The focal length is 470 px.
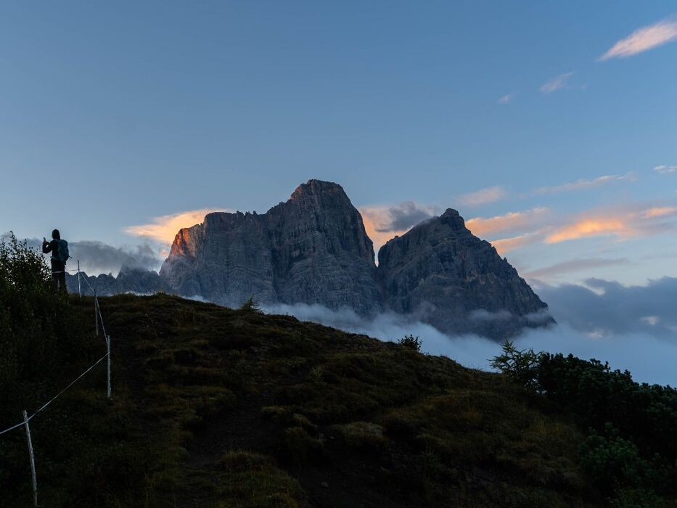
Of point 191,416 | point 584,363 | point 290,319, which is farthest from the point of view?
point 290,319

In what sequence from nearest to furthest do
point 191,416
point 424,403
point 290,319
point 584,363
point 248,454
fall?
point 248,454
point 191,416
point 424,403
point 584,363
point 290,319

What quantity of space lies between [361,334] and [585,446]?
19.9 meters

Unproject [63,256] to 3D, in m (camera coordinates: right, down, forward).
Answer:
(-16.44, 0.17, 28.24)

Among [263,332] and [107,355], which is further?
[263,332]

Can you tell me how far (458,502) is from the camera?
622 inches

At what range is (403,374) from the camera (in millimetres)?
27558

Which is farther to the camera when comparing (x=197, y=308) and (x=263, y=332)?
(x=197, y=308)

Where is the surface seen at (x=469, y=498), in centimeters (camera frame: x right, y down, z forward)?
(442, 825, 1599)

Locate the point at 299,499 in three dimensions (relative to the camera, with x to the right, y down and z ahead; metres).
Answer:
(-1.09, 6.86, 13.22)

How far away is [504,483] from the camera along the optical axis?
57.3ft

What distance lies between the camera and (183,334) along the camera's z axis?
2906cm

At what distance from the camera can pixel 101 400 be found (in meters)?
18.5

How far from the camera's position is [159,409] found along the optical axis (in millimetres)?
18905

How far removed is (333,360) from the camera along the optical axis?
1071 inches

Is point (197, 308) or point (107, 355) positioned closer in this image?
point (107, 355)

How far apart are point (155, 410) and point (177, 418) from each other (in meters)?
1.11

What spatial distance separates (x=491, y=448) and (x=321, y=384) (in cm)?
824

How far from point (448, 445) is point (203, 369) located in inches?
486

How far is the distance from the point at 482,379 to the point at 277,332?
13.7 metres

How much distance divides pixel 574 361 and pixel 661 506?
1223cm

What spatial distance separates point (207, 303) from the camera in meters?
39.2

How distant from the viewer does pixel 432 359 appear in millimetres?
33426
